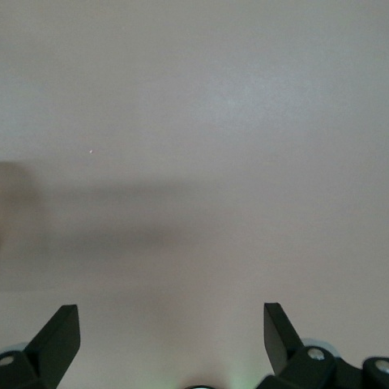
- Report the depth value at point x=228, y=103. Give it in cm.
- That's 56.7 centimetres.
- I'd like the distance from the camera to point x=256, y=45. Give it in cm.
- The camera is 54.7 centimetres from point x=256, y=45.
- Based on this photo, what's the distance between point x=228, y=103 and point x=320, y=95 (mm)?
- About 165 millimetres, straight-line.
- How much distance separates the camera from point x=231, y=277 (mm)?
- 631 millimetres, roughly.
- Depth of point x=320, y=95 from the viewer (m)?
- The depth is 0.561 metres.
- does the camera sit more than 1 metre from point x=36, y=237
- no
